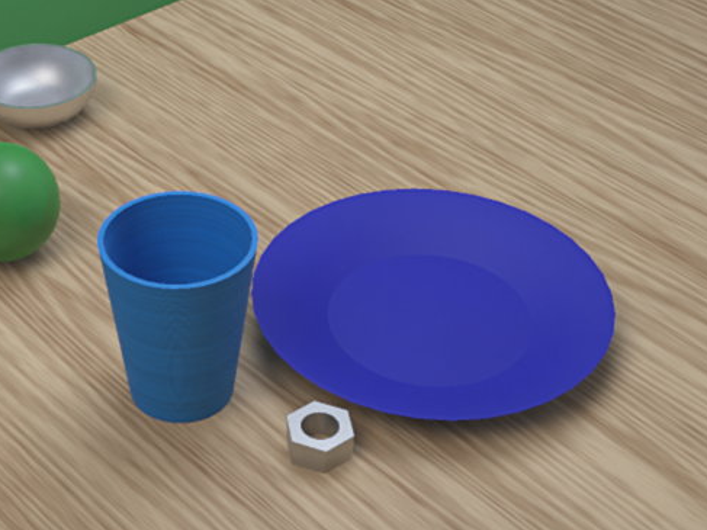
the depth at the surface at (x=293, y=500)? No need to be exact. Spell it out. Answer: Seventy-five centimetres
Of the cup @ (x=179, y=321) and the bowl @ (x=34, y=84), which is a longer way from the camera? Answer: The bowl
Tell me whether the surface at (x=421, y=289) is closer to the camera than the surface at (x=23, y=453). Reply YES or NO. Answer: NO
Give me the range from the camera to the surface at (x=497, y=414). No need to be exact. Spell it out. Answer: Seventy-eight centimetres
